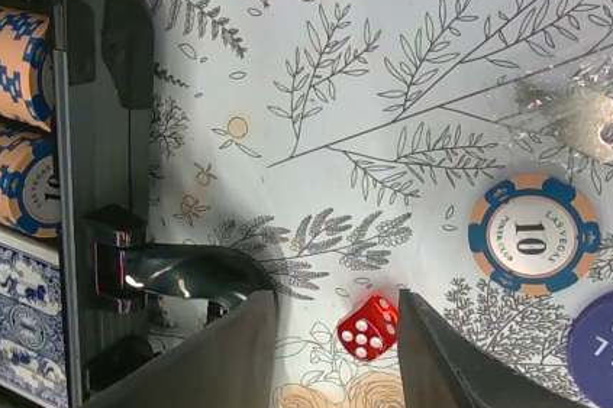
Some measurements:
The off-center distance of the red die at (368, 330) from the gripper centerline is 1 cm to the right.
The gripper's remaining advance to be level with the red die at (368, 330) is 2 cm.
